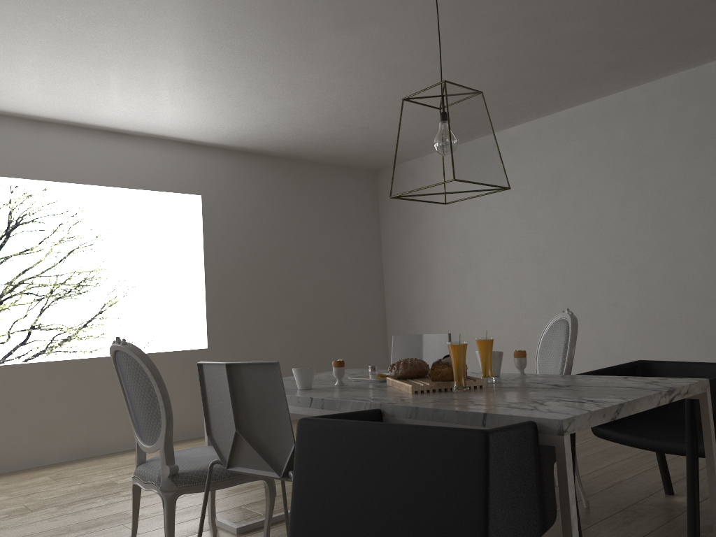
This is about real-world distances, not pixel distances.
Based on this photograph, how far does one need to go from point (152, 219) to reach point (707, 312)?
426cm

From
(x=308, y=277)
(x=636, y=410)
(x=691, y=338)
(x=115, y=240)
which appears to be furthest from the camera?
(x=308, y=277)

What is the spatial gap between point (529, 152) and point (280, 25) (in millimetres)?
2628

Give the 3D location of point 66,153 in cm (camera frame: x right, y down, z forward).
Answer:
(-210, -83, 446)

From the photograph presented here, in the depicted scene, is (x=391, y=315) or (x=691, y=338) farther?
(x=391, y=315)

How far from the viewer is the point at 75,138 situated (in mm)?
4519

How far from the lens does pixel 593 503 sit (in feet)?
8.68

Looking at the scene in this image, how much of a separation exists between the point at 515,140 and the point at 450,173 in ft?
2.40

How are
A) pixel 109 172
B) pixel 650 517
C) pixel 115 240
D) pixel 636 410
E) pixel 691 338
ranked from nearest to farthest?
pixel 636 410
pixel 650 517
pixel 691 338
pixel 109 172
pixel 115 240

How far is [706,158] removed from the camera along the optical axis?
4065 mm

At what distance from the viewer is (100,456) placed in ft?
14.2

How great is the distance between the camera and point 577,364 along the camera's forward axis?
4743 mm

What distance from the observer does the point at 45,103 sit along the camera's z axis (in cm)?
405

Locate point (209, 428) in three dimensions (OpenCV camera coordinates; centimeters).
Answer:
(-47, 50, 194)

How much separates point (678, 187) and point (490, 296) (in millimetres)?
1741

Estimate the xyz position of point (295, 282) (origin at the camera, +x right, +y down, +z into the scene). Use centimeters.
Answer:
(-57, 12, 566)

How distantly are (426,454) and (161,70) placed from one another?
10.1 feet

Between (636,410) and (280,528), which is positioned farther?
(280,528)

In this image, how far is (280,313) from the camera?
552cm

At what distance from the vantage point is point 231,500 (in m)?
3.02

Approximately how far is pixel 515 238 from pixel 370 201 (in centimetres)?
175

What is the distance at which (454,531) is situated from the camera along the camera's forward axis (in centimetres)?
129
